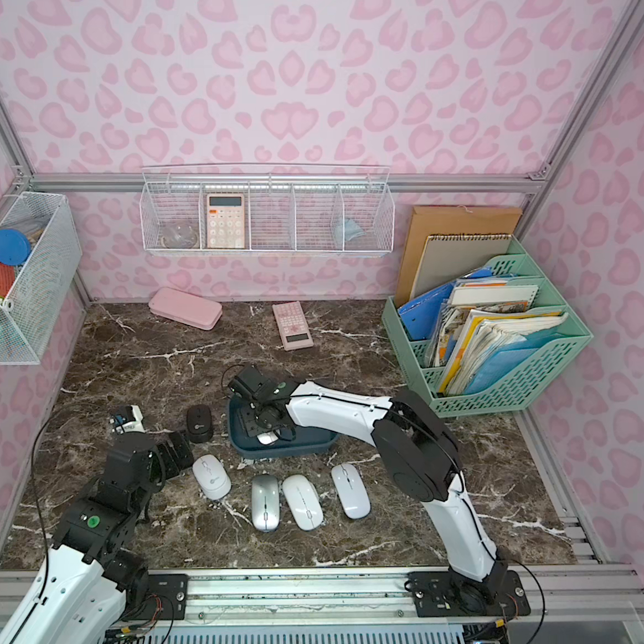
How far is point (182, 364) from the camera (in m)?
1.090
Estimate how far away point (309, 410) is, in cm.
65.6
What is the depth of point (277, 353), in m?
1.108
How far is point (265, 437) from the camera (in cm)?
93.7
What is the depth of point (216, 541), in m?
0.813
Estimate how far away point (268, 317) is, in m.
1.194
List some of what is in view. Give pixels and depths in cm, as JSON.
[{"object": "white round mouse", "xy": [209, 473], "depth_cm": 87.1}, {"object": "white mouse in box", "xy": [350, 488], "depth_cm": 85.2}, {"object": "white slim mouse", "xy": [305, 503], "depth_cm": 83.0}, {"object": "black mouse", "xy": [199, 417], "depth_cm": 95.7}, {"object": "white mesh side basket", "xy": [18, 331], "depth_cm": 74.6}, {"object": "pink pencil case", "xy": [174, 304], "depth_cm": 120.0}]
